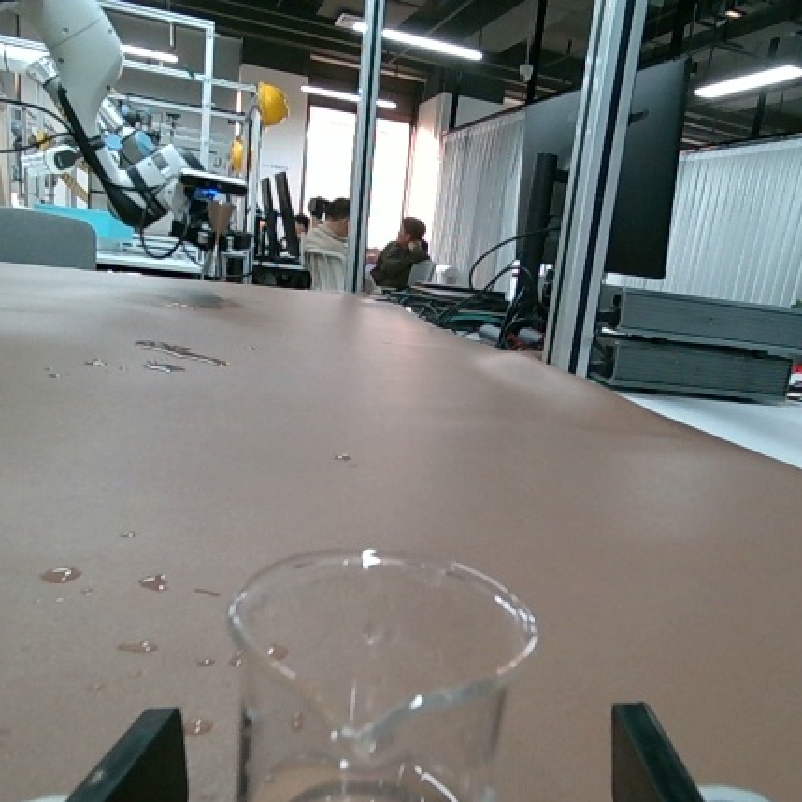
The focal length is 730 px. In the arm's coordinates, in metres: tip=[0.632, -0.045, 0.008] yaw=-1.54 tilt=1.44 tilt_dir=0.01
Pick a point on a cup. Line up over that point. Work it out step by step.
Cup: at (380, 658)
Spot straight below the gripper: (394, 766)
Gap right in the picture ≈ -0.007 m
Gap up in the picture ≈ 0.040 m
Picture right, in the arm's axes = (cos(yaw), sin(yaw)) = (cos(-1.54), sin(-1.54)) = (0.031, -1.000)
Picture up, in the arm's axes = (-sin(yaw), cos(yaw)) = (1.000, 0.031)
Move = gap right * picture right + gap up * picture up = -0.007 * (0.031, -1.000) + 0.040 * (1.000, 0.031) = (0.040, 0.008) m
Goal = tip + move = (0.632, -0.045) + (0.040, 0.008) = (0.672, -0.037) m
Distance to move = sqrt(0.040^2 + 0.008^2) = 0.041 m
Already lined up (within 0.02 m)? 0.041 >= 0.02, so no
